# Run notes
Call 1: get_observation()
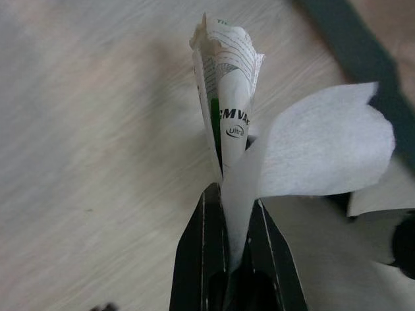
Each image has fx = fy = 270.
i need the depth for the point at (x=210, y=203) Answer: Somewhere near 8.1 cm.
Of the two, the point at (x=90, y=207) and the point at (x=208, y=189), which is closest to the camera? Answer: The point at (x=208, y=189) is in front.
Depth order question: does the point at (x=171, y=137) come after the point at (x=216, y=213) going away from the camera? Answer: yes
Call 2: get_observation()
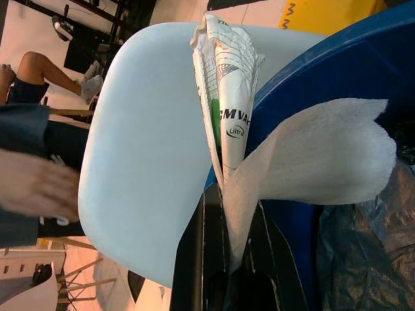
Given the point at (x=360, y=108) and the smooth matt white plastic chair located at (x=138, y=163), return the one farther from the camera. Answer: Looks like the smooth matt white plastic chair located at (x=138, y=163).
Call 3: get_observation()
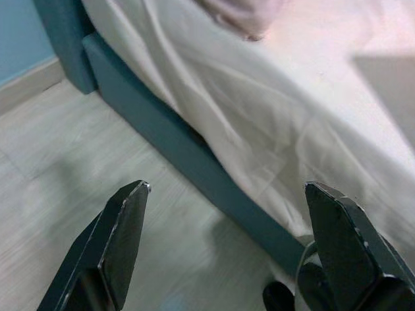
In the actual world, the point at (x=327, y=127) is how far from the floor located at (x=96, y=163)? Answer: Approximately 56.5 cm.
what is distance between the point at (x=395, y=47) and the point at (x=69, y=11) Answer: That's roughly 52.4 cm.
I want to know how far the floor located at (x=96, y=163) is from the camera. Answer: The floor located at (x=96, y=163) sits about 66.7 cm away.
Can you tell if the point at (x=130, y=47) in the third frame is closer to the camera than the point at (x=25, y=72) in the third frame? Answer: yes
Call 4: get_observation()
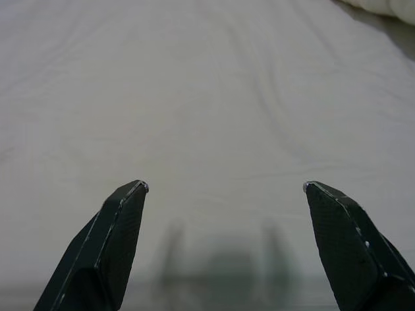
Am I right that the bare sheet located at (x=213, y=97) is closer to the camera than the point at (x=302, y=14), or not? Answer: yes
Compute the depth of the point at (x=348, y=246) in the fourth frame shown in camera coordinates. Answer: Roughly 7.8 cm from the viewpoint.
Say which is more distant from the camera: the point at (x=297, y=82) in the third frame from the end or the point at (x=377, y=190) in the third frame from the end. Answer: My answer is the point at (x=297, y=82) in the third frame from the end.
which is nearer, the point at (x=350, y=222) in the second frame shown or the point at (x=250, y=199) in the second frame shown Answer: The point at (x=250, y=199) in the second frame shown is closest.
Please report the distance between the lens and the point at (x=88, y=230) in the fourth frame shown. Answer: Estimated at 7.4 cm.
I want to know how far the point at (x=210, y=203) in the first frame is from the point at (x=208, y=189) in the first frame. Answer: ~0.8 cm
